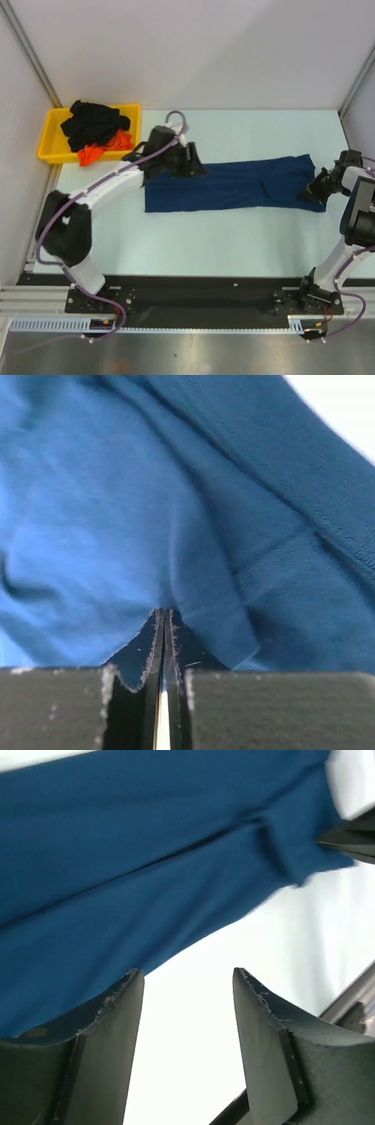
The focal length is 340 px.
How far ahead of the fingertips is the bunched navy cloth seen at [101, 498], measured along the gripper's pointing direction in millimetres? Return JSON.

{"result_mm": 28}

Looking down from my wrist, is the bunched navy cloth seen at [101, 498] off to my left? Return JSON.

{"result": true}

